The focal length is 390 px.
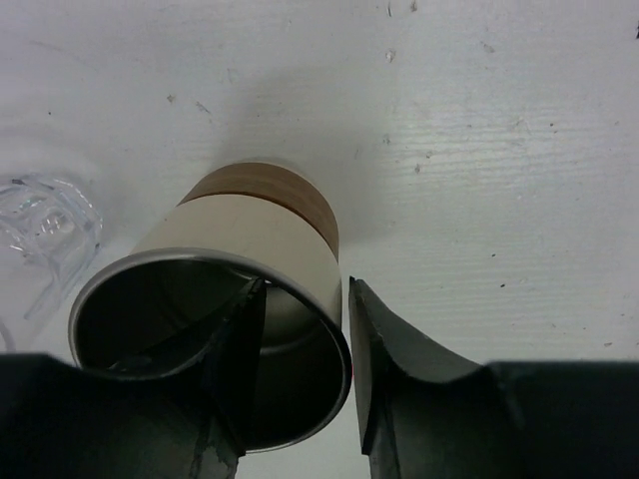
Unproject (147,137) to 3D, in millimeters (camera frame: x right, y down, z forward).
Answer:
(-74, -43, 159)

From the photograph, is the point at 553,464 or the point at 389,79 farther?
the point at 389,79

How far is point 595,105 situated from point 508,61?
3.8 centimetres

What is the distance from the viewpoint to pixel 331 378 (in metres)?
0.120

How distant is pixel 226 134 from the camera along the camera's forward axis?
0.157m

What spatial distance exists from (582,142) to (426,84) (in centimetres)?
6.7

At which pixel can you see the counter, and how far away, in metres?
(499, 150), 0.154 metres

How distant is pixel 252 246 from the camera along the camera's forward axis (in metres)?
0.102

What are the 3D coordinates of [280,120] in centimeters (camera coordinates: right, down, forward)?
(-1.8, -4.8, 15.3)

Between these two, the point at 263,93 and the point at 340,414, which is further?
the point at 340,414

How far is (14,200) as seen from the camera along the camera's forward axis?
17.8cm

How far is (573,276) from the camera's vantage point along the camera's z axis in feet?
0.599

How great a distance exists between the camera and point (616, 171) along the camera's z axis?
15.6cm

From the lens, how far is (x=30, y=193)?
17.6 cm

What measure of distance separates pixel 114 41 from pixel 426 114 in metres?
0.119

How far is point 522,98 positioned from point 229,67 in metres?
0.110

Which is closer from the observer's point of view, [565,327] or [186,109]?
[186,109]

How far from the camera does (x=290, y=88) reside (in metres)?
0.147

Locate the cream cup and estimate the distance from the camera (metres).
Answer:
(250, 230), 0.107 metres
